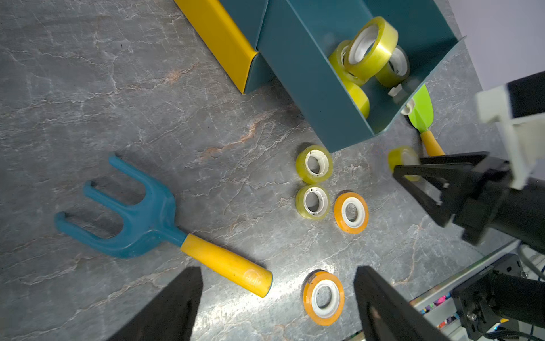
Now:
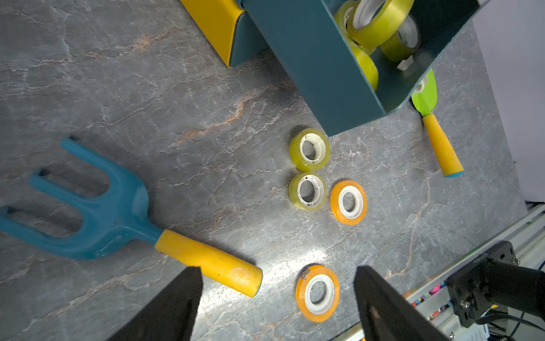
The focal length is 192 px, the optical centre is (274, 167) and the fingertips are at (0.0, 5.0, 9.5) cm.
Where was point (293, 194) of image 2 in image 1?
[300, 205]
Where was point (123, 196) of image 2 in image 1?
[155, 204]
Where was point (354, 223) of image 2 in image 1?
[357, 232]
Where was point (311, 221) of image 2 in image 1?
[317, 230]
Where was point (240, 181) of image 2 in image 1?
[253, 192]
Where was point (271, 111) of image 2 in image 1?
[279, 131]
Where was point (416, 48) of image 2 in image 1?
[406, 76]
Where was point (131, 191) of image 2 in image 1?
[162, 200]
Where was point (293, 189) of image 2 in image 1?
[299, 200]
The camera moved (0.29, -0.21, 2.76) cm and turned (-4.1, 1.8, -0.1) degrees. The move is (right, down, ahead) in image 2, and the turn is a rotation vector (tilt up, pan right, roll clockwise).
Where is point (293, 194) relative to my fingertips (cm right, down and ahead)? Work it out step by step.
Match in image 1: (300, 205)
Lens distortion: small
With the camera's turn undone = (300, 205) rotated by (4.1, -1.8, 0.1) degrees = (294, 191)
Parallax in y = 191 - 194 = -3 px, too small to triangulate
Depth: about 22.0 cm
Right of the camera: about 2.2 cm
Down from the camera: about 2.9 cm
From the fingertips = (right, down, depth) - fingertips = (2.2, 2.9, 22.0) - (0.0, 5.0, 9.5) = (2.2, -2.1, 12.5) cm
Between the fingers? no
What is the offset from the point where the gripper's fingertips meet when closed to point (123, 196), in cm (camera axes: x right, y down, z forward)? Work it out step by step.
Match in image 1: (155, 204)
Lens distortion: small
With the camera's turn undone = (155, 204) rotated by (4.1, -1.8, 0.1) degrees = (148, 190)
Parallax in x = 148 - 123 = 25 px
Pixels from centre = 148 - 274 = -126 px
Depth = (focal length * move right - pixels from centre * move ahead) / parallax = (192 * 0.29 - (-126) * 2.76) / 25 = (55.68 - (-347.76)) / 25 = 403.44 / 25 = 16.1 cm
Right of the camera: about -12.8 cm
Down from the camera: about 2.2 cm
From the fingertips = (right, down, depth) - fingertips = (-12.8, 2.2, 16.1) - (0.0, 5.0, 9.5) = (-12.8, -2.8, 6.6) cm
Between the fingers? no
